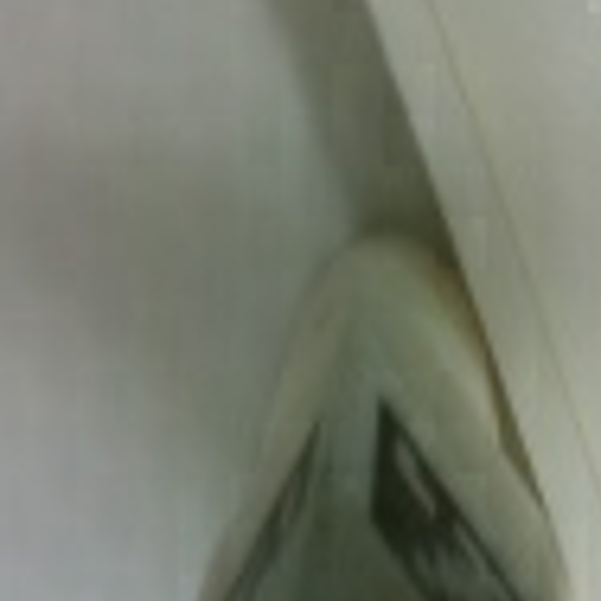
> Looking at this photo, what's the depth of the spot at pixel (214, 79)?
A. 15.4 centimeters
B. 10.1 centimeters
A.
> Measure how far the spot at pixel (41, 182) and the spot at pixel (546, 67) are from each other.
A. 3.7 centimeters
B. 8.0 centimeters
B.
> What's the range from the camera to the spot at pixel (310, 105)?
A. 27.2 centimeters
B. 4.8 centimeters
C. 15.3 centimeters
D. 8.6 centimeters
C.
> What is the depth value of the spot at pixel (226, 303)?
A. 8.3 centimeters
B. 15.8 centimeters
B.
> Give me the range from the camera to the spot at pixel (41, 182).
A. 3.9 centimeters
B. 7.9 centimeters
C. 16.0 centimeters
C.
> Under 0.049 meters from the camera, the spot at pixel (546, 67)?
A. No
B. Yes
A.
